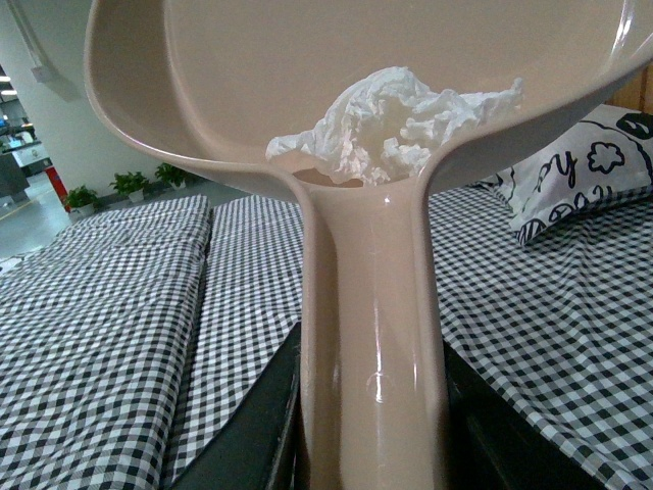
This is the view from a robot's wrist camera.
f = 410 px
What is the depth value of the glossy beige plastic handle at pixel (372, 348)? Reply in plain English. It's about 8.6 centimeters away.
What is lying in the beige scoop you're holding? a crumpled white tissue
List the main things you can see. dustpan, crumpled tissue, checkered bedding, pillow, potted plants
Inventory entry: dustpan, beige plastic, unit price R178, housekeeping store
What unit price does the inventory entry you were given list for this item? R178
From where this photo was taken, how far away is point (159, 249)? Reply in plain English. 104.3 centimeters.
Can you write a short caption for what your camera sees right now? A robot gripper holds a beige dustpan with crumpled white paper over a checkered bed.
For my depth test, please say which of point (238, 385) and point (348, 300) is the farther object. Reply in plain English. I think point (238, 385).
